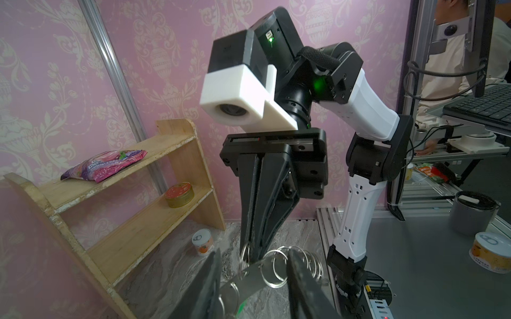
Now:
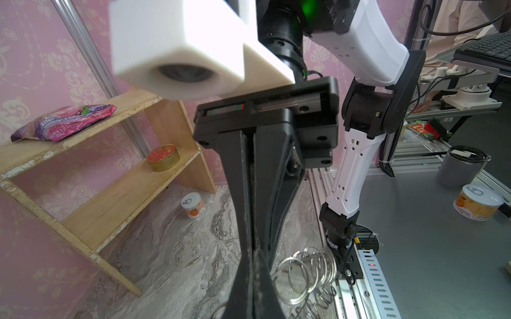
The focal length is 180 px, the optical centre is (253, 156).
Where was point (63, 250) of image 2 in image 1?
[79, 282]
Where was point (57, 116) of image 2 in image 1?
[101, 160]
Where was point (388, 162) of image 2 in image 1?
[396, 205]
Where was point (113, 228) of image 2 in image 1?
[130, 262]
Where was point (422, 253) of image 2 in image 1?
[440, 307]
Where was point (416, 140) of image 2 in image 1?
[425, 183]
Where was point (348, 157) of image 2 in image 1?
[353, 200]
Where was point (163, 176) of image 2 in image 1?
[178, 213]
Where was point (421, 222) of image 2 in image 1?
[436, 271]
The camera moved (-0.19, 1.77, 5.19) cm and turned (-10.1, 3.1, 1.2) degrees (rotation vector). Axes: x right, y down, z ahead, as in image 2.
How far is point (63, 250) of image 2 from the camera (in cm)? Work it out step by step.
Same point in image 1: (79, 282)
Lens distortion: small, but non-square pixels can throw off triangulation
Depth ≈ 51.9 cm
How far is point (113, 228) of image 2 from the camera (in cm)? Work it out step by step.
Same point in image 1: (130, 262)
Lens distortion: small, but non-square pixels can throw off triangulation
Depth ≈ 43.8 cm
